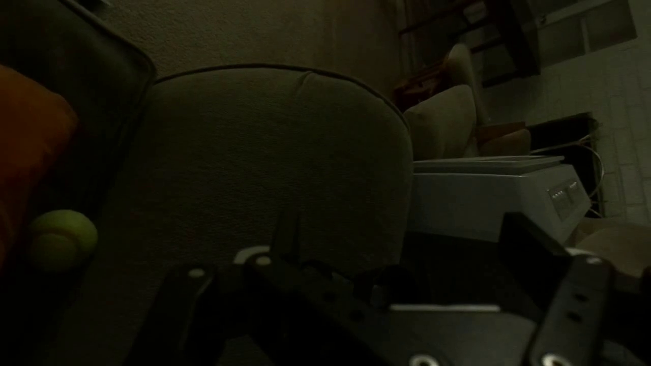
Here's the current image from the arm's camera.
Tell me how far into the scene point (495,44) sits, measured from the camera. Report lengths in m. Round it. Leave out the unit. 2.35
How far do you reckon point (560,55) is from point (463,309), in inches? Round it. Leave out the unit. 103
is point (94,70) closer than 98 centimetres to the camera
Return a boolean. True
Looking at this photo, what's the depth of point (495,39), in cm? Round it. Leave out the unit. 234
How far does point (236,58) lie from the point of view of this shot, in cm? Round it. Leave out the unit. 115
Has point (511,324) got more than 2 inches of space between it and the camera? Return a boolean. True
